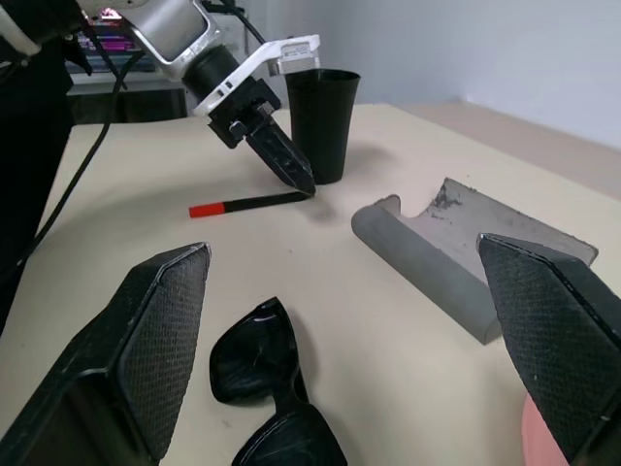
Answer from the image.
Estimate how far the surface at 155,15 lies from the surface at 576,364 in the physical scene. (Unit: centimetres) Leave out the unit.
31.7

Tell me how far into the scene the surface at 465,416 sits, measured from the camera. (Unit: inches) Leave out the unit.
7.9

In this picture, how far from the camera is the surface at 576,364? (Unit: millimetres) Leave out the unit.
65

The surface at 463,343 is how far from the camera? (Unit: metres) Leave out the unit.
0.247

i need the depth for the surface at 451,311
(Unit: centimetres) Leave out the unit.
26.0

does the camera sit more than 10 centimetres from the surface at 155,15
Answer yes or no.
Yes

